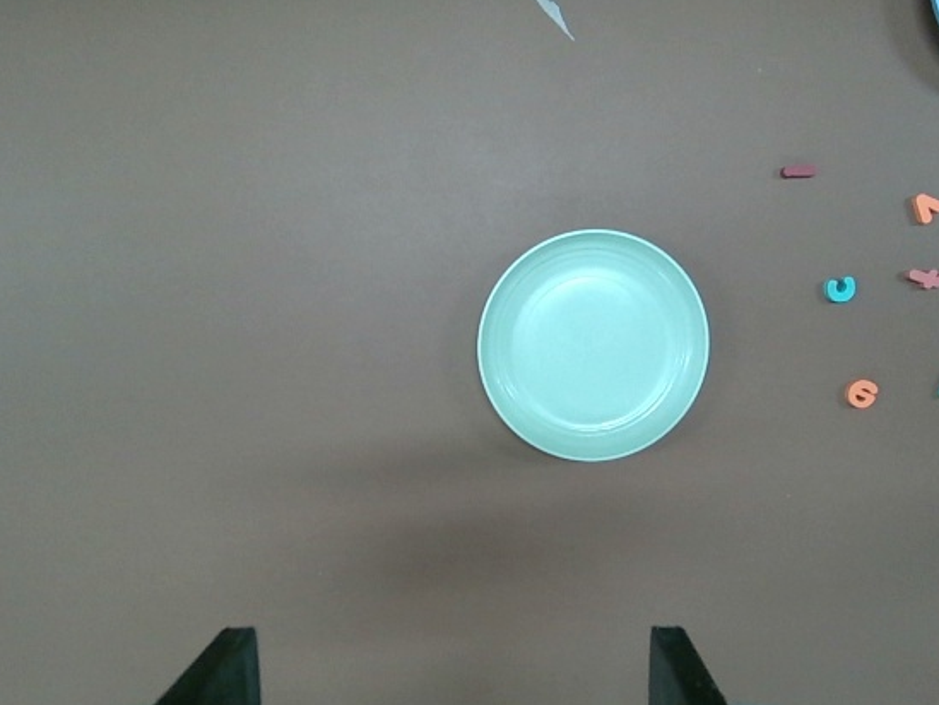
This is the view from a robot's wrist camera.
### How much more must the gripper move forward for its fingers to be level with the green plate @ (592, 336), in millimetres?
427 millimetres from the fingertips.

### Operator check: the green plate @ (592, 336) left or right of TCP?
The answer is right.

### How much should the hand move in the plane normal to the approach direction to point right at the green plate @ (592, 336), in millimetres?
Move the gripper 93 millimetres to the right and 73 millimetres up.

